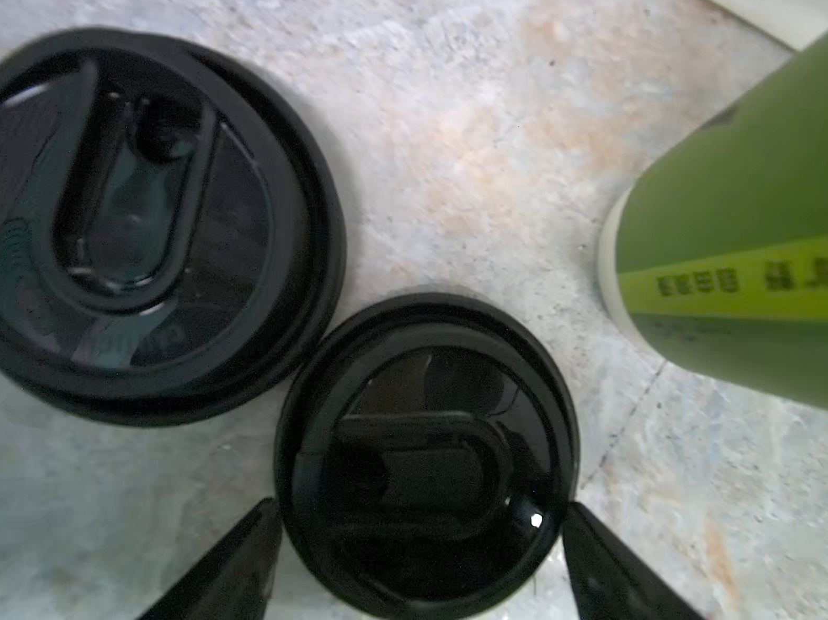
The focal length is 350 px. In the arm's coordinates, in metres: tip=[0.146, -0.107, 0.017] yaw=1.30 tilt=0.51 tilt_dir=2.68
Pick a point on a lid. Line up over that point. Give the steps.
Lid: at (135, 224)
Going straight down, the gripper lands at: (411, 493)
Offset right in the picture: about -0.065 m
Offset up in the picture: about 0.069 m
Picture right, in the arm's axes = (cos(yaw), sin(yaw)) = (cos(1.30), sin(1.30)) = (0.267, 0.964)
Picture up, in the arm's axes = (-sin(yaw), cos(yaw)) = (-0.964, 0.267)
Move = offset right * picture right + offset up * picture up = -0.065 * (0.267, 0.964) + 0.069 * (-0.964, 0.267) = (-0.084, -0.044) m
Goal = tip + move = (0.146, -0.107) + (-0.084, -0.044) = (0.062, -0.151) m
Length of the move = sqrt((-0.084)^2 + (-0.044)^2) = 0.095 m
Lined up before the move (within 0.02 m)? 0.095 >= 0.02, so no
